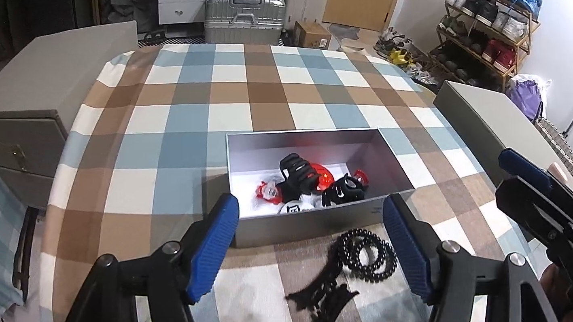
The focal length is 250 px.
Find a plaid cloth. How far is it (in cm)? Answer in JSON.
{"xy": [143, 168], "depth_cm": 24.9}
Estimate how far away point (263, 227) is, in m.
0.196
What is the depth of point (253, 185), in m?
0.273
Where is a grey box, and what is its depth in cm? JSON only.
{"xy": [255, 155], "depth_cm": 27.0}
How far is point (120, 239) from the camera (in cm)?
18.1
